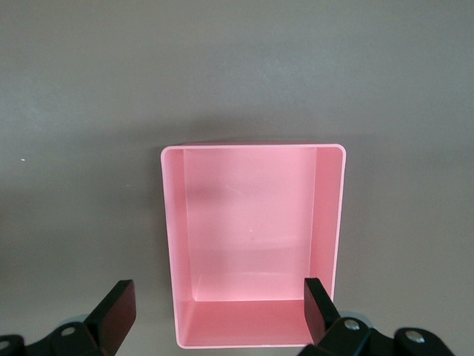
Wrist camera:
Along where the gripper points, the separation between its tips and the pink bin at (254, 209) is 0.331 m.
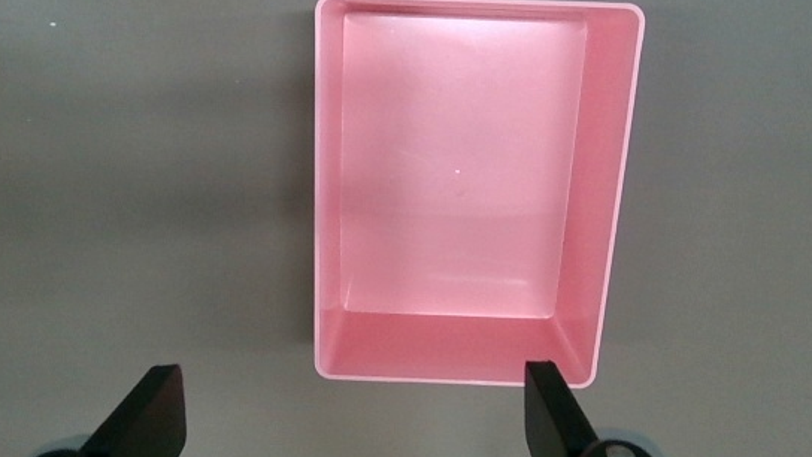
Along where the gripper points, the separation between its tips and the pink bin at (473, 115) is 0.382 m.
